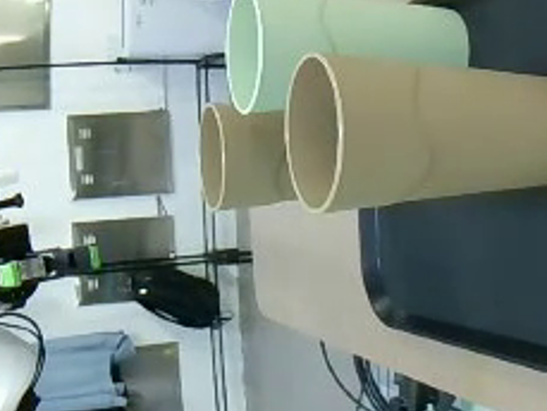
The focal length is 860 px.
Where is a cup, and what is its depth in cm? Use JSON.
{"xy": [376, 130], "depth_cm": 42.3}
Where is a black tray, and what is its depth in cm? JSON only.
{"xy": [498, 273], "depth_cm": 59.7}
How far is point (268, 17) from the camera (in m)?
0.520
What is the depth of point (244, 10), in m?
0.573
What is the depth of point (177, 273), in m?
4.180
